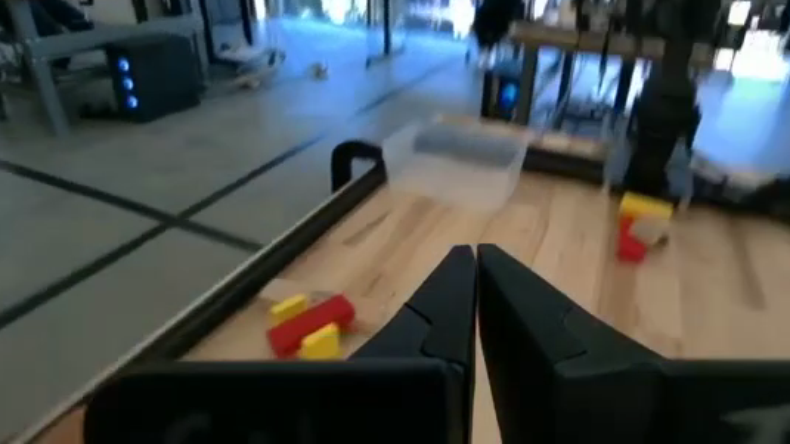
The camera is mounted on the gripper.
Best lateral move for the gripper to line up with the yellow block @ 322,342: left.
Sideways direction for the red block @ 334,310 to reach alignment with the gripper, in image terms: right.
